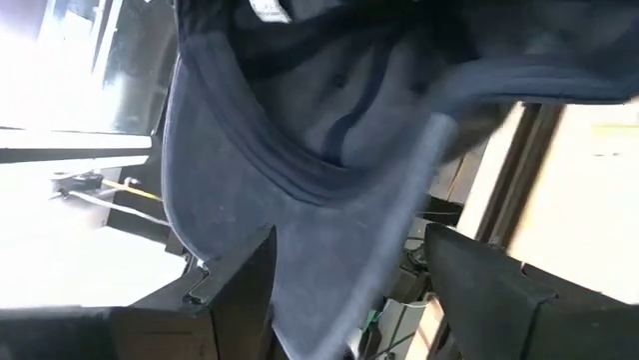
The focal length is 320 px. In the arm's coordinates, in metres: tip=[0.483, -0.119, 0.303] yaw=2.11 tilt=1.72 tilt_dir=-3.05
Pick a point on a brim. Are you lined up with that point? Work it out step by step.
Brim: pixel (324, 235)
Going straight down, the gripper lands at: (391, 248)
Offset right in the picture ≈ -0.005 m
Offset up in the picture ≈ 0.044 m
Picture right, in the arm's axes = (cos(yaw), sin(yaw)) = (cos(2.11), sin(2.11)) = (-0.513, 0.858)
Picture up, in the arm's axes = (-sin(yaw), cos(yaw)) = (-0.858, -0.513)
Move = offset right × picture right + offset up × picture up = -0.005 × (-0.513, 0.858) + 0.044 × (-0.858, -0.513) = (-0.035, -0.027) m
Goal = tip + move = (0.483, -0.119) + (-0.035, -0.027) = (0.448, -0.146) m
Distance to move = √((-0.035)² + (-0.027)²) = 0.044 m
Lined up (within 0.02 m)? 0.044 ≥ 0.02, so no
